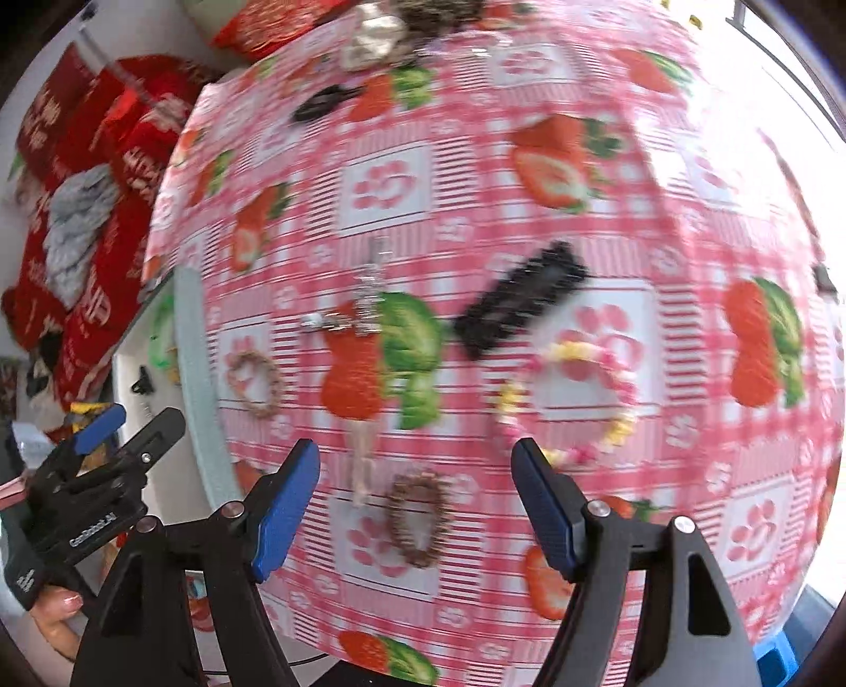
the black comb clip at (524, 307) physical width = 2.8 centimeters
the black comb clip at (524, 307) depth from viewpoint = 15.8 centimeters
